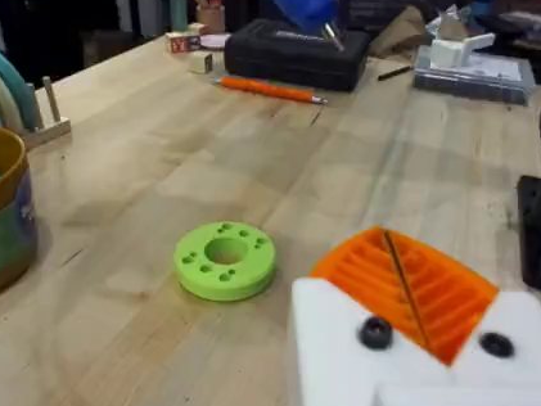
<question>Depth-wise, point (141, 107) or point (99, 294): which comes first?</question>
<answer>point (99, 294)</answer>
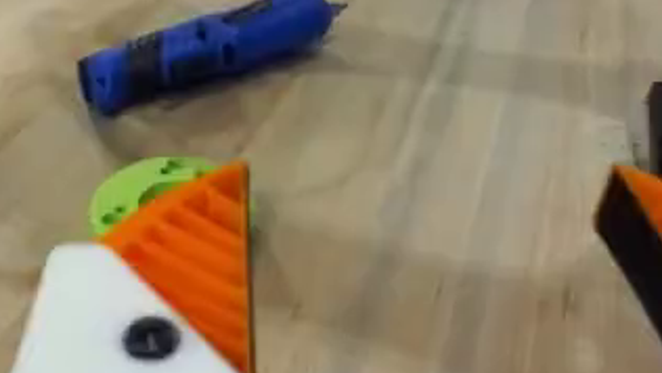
<question>Depth-wise, point (616, 223) or point (304, 135): which comes first?</question>
<answer>point (616, 223)</answer>
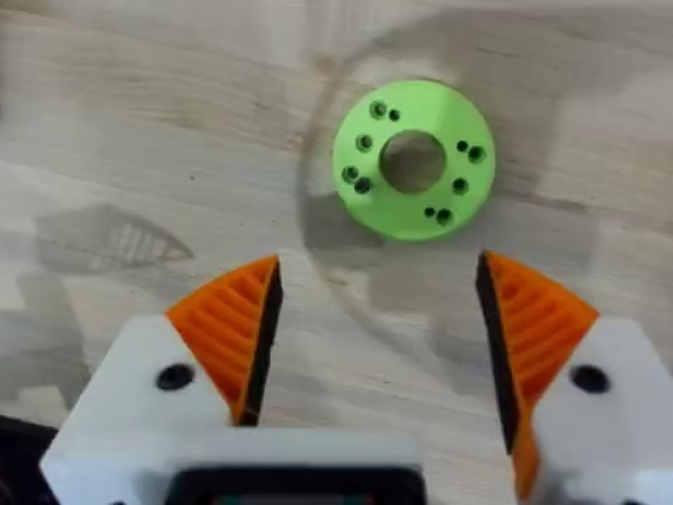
<question>Depth-wise, point (340, 115) or point (2, 477): which comes first?</question>
<answer>point (340, 115)</answer>
